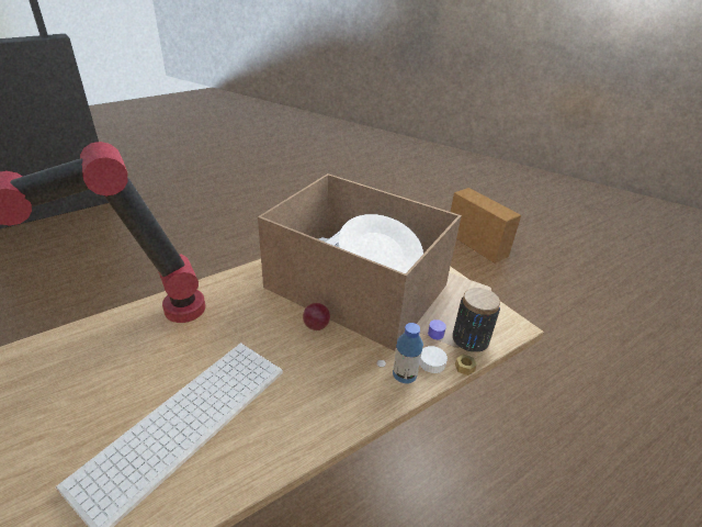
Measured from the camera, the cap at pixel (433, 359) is 1040 millimetres away.
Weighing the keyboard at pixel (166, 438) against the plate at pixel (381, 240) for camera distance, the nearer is the keyboard.
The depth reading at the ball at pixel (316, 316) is 1083 millimetres.
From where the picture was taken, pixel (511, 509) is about 1503 millimetres away.
